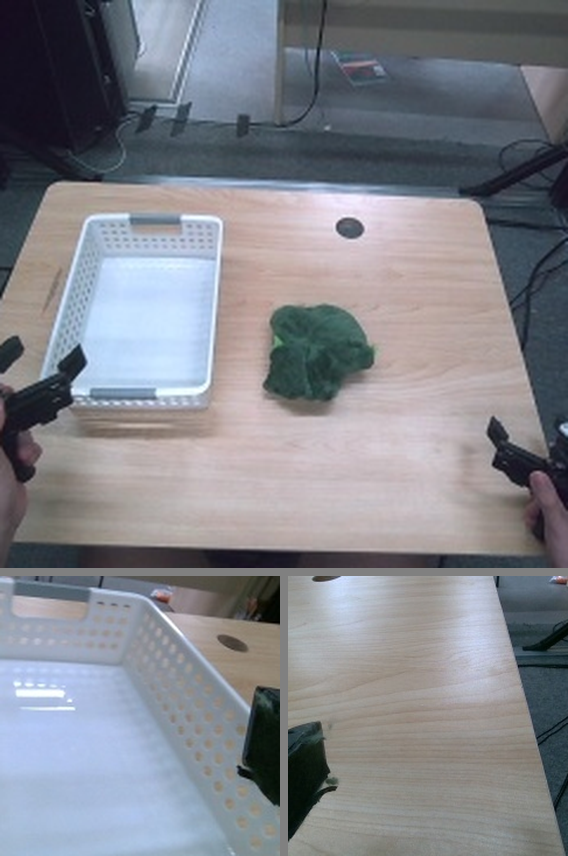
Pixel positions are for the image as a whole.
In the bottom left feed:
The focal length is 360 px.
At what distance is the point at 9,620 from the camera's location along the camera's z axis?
0.331 meters

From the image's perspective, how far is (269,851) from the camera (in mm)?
257

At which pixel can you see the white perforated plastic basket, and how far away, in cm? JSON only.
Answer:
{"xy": [72, 771], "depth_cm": 27.8}

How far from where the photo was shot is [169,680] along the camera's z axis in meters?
0.345

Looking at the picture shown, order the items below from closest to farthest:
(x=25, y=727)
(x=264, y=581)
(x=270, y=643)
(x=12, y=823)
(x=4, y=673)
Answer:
1. (x=12, y=823)
2. (x=25, y=727)
3. (x=4, y=673)
4. (x=270, y=643)
5. (x=264, y=581)

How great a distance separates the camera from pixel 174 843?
0.266 metres

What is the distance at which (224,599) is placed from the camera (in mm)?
2050

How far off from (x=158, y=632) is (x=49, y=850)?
22.9cm

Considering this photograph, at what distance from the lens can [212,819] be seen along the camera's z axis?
0.967ft

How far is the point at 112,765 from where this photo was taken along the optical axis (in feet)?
0.979

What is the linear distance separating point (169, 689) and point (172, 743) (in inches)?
1.97

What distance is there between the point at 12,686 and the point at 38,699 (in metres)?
0.029

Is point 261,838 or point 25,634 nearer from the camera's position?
point 261,838

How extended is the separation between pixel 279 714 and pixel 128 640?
322 millimetres

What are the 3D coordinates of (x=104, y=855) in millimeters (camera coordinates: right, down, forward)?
(-24, 91, 237)

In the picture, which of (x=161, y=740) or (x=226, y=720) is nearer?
(x=226, y=720)

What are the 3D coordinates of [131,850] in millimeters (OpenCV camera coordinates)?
(-7, 90, 248)

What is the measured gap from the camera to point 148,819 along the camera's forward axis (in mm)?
273
